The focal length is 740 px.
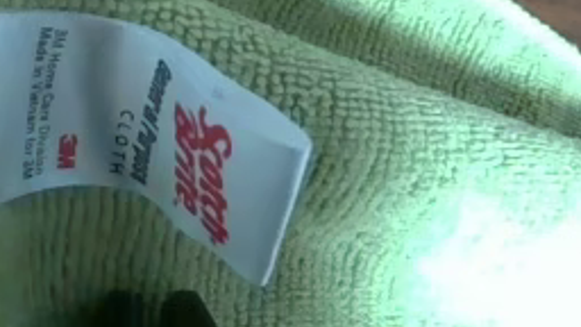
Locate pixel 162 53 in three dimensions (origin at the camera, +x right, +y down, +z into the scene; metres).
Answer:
(-0.015, -0.013, 0.087)

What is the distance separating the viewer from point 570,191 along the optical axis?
0.477ft

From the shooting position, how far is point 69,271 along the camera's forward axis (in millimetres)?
91

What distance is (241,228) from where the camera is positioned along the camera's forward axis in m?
0.099

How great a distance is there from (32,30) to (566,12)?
0.400 ft

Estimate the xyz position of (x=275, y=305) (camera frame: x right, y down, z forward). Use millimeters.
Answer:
(-3, 21, 114)

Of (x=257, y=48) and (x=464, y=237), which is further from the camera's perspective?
(x=464, y=237)

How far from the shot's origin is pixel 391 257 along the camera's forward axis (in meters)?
0.125

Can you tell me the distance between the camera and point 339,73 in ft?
0.366

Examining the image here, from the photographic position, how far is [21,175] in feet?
0.271

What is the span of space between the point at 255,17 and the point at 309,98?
16 mm

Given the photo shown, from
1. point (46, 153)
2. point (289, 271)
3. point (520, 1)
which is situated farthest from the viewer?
point (520, 1)

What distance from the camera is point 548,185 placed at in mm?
141

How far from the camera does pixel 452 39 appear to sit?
0.139 metres

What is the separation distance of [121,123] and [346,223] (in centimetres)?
4.2

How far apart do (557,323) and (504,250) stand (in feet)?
0.076

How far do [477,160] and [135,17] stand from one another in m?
0.067

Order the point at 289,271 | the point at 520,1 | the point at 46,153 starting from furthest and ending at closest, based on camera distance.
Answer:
1. the point at 520,1
2. the point at 289,271
3. the point at 46,153

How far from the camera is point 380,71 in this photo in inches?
4.82

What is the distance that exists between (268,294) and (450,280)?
3.7cm

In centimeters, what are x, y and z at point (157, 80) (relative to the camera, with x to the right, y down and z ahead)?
(-1.6, -1.0, 8.8)

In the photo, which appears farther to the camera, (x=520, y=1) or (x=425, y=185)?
(x=520, y=1)

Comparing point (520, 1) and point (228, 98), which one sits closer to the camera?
point (228, 98)
